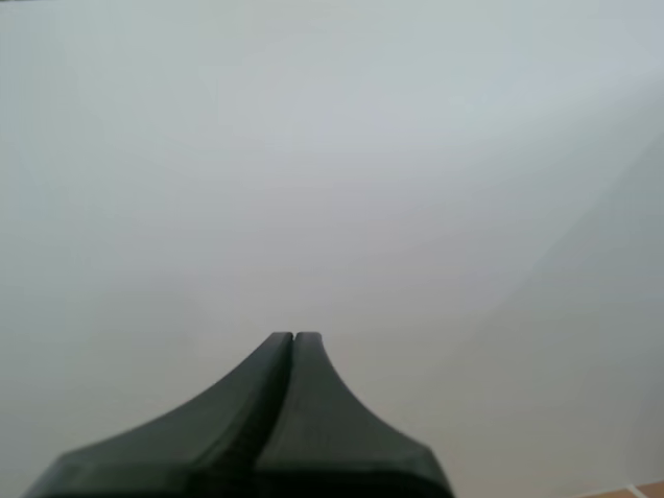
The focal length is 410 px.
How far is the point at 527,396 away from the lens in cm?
58.8

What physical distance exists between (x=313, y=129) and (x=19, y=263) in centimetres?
40.8

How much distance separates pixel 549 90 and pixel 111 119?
1.918 ft

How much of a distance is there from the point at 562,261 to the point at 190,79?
1.860 feet

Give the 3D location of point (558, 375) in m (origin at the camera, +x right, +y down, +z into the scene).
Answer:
(0.335, 0.187, 0.590)

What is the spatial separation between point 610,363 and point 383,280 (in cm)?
37.1

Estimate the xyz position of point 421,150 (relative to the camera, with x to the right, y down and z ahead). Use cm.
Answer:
(12.1, -13.3, 54.9)

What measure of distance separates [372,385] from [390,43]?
0.47 metres

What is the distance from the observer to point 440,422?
0.58m

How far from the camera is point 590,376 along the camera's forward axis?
23.40 inches

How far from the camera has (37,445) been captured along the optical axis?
1.755ft

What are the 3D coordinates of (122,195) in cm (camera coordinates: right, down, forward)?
(-26.7, -6.8, 52.0)

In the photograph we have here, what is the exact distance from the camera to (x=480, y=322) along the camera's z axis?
577 mm

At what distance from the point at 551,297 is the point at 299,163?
41.0cm

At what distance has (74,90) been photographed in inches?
19.68

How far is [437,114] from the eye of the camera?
21.78 inches

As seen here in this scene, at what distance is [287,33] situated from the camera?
0.52 meters

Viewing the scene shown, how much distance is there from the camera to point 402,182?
55.1cm
